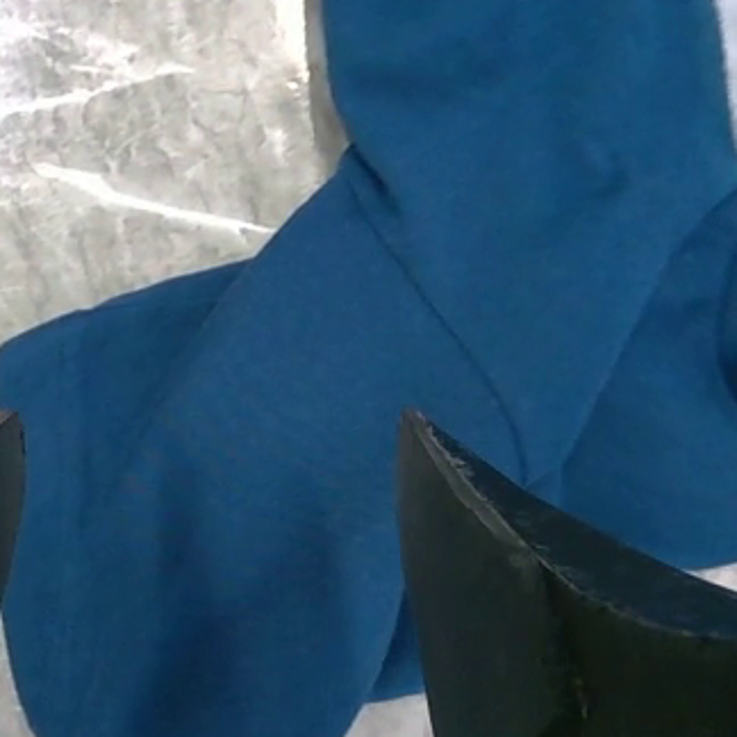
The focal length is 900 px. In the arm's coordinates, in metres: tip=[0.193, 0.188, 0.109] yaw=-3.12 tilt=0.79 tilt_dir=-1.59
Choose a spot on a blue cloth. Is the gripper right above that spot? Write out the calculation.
Blue cloth: at (528, 239)
Where the gripper would land: (206, 372)
Gap right in the image ≈ 0.081 m
Gap up in the image ≈ 0.033 m
Image right, in the arm's axes = (cos(yaw), sin(yaw)) = (cos(-3.12), sin(-3.12)) = (-1.000, -0.022)
Image up, in the arm's axes = (-sin(yaw), cos(yaw)) = (0.022, -1.000)
Move = gap right × image right + gap up × image up = 0.081 × (-1.000, -0.022) + 0.033 × (0.022, -1.000) = (-0.080, -0.035) m
Target = tip + move = (0.193, 0.188) + (-0.080, -0.035) = (0.113, 0.153) m
Length of the move = √((-0.080)² + (-0.035)²) = 0.087 m
Lined up (within 0.02 m)? 0.087 ≥ 0.02, so no
